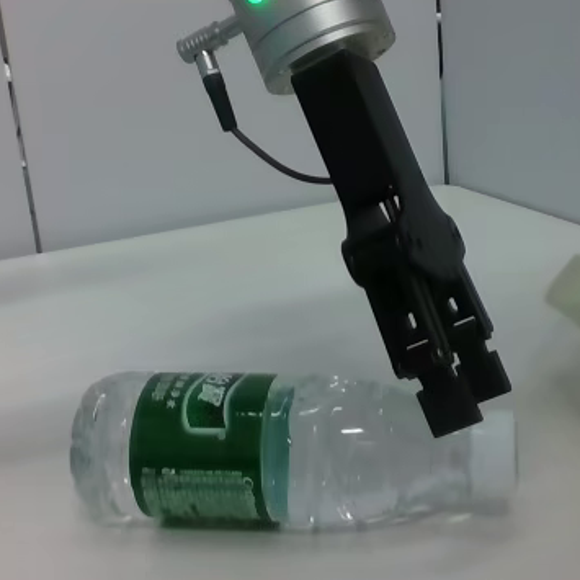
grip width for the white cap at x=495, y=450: 0.017 meters.
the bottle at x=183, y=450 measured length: 0.175 meters.
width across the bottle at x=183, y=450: 0.058 meters.
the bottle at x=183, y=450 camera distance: 0.383 meters.
